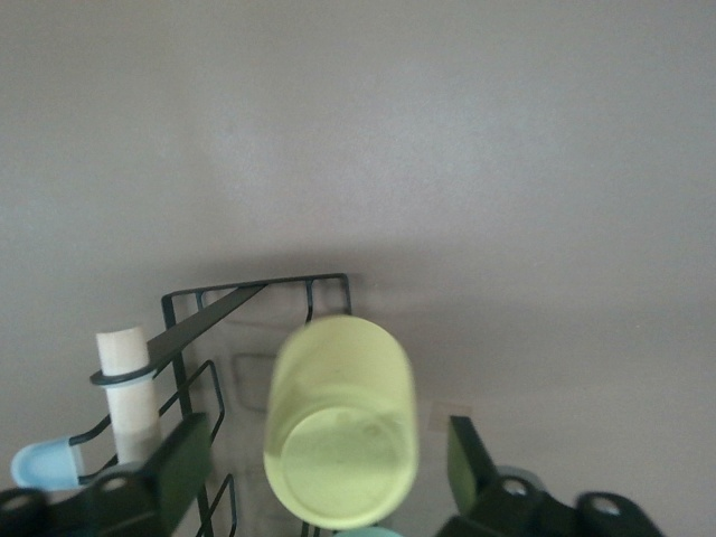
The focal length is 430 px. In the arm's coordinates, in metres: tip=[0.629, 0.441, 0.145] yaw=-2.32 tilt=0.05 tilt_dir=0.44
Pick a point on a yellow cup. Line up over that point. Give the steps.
Yellow cup: at (341, 424)
Spot straight below the gripper: (332, 427)
Offset right in the picture ≈ 0.004 m
Offset up in the picture ≈ 0.007 m
Picture right, in the arm's axes = (cos(yaw), sin(yaw)) = (cos(-2.32), sin(-2.32)) = (-0.681, -0.732)
Picture up, in the arm's axes = (-sin(yaw), cos(yaw)) = (0.732, -0.681)
Move = offset right × picture right + offset up × picture up = 0.004 × (-0.681, -0.732) + 0.007 × (0.732, -0.681) = (0.002, -0.008) m
Goal = tip + move = (0.629, 0.441) + (0.002, -0.008) = (0.631, 0.433) m
Length of the move = √(0.002² + (-0.008)²) = 0.008 m
Lined up before the move (within 0.02 m)? 0.008 < 0.02, so yes
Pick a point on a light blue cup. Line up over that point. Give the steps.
Light blue cup: at (48, 464)
Spot straight below the gripper: (332, 427)
Offset right in the picture ≈ -0.101 m
Offset up in the picture ≈ -0.008 m
Picture right, in the arm's axes = (cos(yaw), sin(yaw)) = (cos(-2.32), sin(-2.32)) = (-0.681, -0.732)
Picture up, in the arm's axes = (-sin(yaw), cos(yaw)) = (0.732, -0.681)
Move = offset right × picture right + offset up × picture up = -0.101 × (-0.681, -0.732) + (-0.008) × (0.732, -0.681) = (0.063, 0.079) m
Goal = tip + move = (0.629, 0.441) + (0.063, 0.079) = (0.692, 0.520) m
Length of the move = √(0.063² + 0.079²) = 0.101 m
Lined up before the move (within 0.02 m)? 0.101 ≥ 0.02, so no
